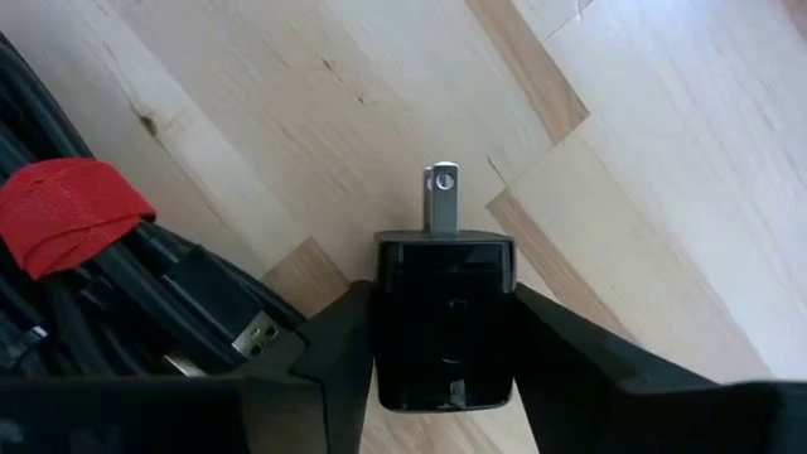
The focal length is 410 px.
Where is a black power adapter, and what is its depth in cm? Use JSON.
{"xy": [444, 333], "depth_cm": 8.7}
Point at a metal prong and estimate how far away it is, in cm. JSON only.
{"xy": [441, 194], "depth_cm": 9.6}
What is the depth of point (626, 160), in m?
0.127
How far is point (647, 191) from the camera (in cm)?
12.8
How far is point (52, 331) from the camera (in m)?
0.088
